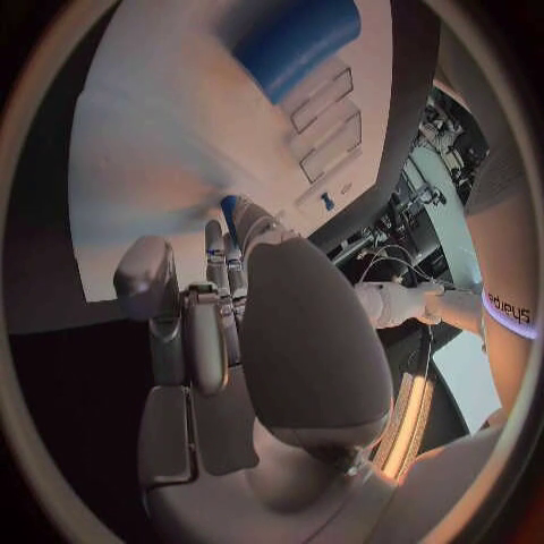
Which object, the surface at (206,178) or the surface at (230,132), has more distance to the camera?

the surface at (206,178)

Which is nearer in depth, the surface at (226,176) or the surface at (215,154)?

the surface at (215,154)

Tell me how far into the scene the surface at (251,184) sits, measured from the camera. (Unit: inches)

5.4 inches

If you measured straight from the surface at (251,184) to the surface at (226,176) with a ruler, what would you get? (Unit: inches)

1.1 inches

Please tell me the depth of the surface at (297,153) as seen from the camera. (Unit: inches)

4.6 inches

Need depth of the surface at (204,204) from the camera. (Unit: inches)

5.0 inches

